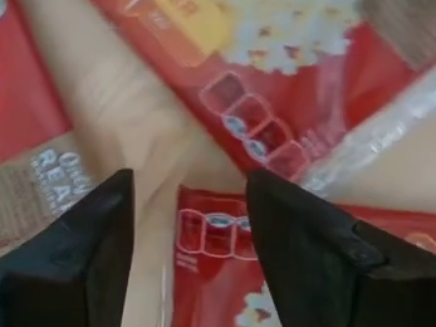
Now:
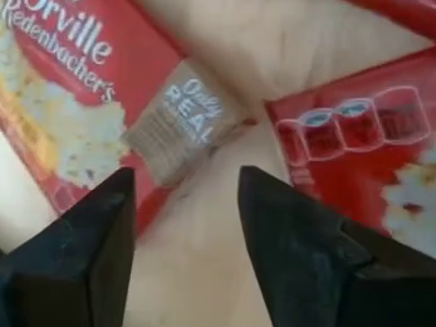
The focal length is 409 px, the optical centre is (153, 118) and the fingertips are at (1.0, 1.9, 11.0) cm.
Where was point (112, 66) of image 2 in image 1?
out of view
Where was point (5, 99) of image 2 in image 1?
out of view
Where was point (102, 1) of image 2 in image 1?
[5, 38]
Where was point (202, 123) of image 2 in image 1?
[65, 195]
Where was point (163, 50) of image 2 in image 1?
[52, 115]
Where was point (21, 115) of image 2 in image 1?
out of view
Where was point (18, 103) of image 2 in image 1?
out of view
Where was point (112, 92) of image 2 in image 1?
out of view
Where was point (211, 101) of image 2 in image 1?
[83, 179]
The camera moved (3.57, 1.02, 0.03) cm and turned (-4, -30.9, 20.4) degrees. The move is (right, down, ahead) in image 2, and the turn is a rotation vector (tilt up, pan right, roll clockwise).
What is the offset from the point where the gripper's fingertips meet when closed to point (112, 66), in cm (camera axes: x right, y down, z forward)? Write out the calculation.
Match in image 1: out of view, so can't triangulate
Estimated depth ≈ 14.4 cm
Right of the camera = (x - centre x) * depth / focal length = (112 - 153) * 14.4 / 409 = -1.4 cm
Down from the camera = (y - centre y) * depth / focal length = (66 - 118) * 14.4 / 409 = -1.8 cm
Offset = (right, down, depth) - fingertips = (-1.4, -1.8, 14.4) - (1.0, 1.9, 11.0) = (-2.4, -3.7, 3.4) cm
Between the fingers? no
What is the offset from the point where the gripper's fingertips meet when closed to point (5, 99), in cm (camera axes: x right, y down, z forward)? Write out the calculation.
Match in image 1: out of view, so can't triangulate
Estimated depth ≈ 18.7 cm
Right of the camera = (x - centre x) * depth / focal length = (5 - 153) * 18.7 / 409 = -6.8 cm
Down from the camera = (y - centre y) * depth / focal length = (99 - 118) * 18.7 / 409 = -0.9 cm
Offset = (right, down, depth) - fingertips = (-6.8, -0.9, 18.7) - (1.0, 1.9, 11.0) = (-7.8, -2.8, 7.7) cm
Between the fingers? no
